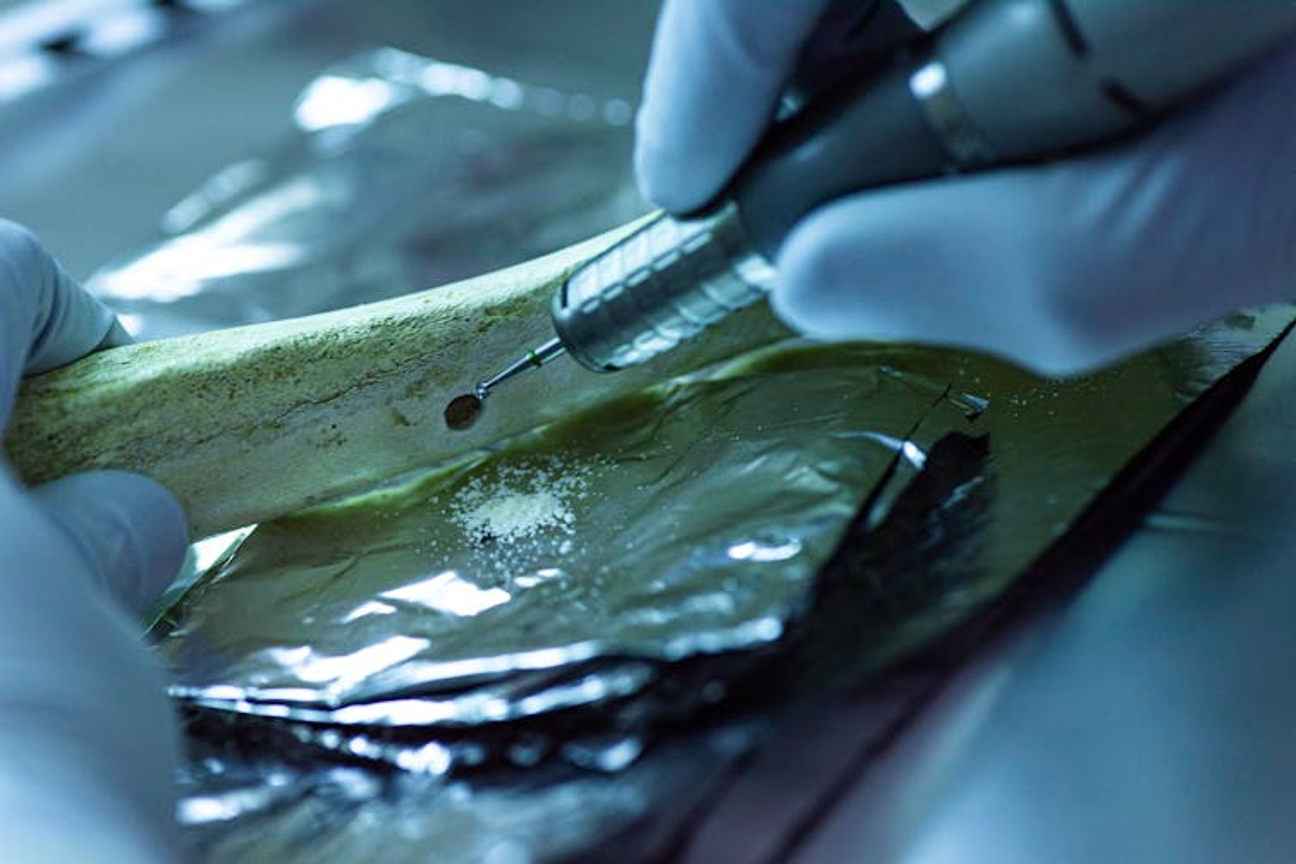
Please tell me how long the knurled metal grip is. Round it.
Roughly 3 centimeters.
